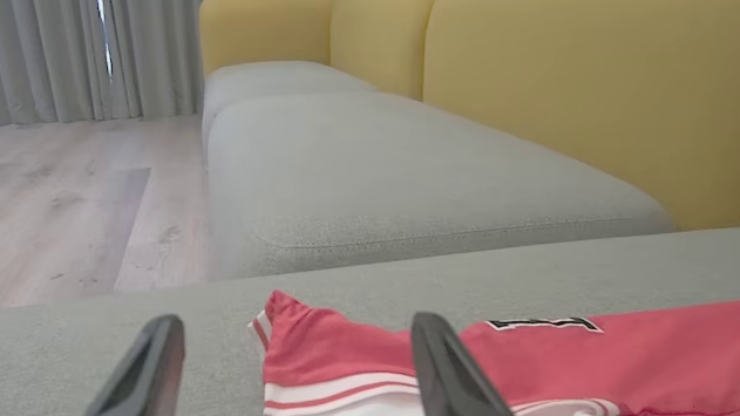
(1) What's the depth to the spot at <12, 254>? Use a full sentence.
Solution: The distance from the camera to the spot at <12, 254> is 5 ft.
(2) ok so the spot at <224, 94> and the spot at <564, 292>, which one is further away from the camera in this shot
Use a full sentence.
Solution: Looking at the spot at <224, 94> and the spot at <564, 292>, the one further back is the spot at <224, 94>.
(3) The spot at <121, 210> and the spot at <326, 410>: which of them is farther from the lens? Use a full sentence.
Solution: In this photo, of the spot at <121, 210> and the spot at <326, 410>, the more distant one is the spot at <121, 210>.
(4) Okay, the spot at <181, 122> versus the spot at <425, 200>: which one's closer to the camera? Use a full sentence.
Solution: Between the spot at <181, 122> and the spot at <425, 200>, the one more in the foreground is the spot at <425, 200>.
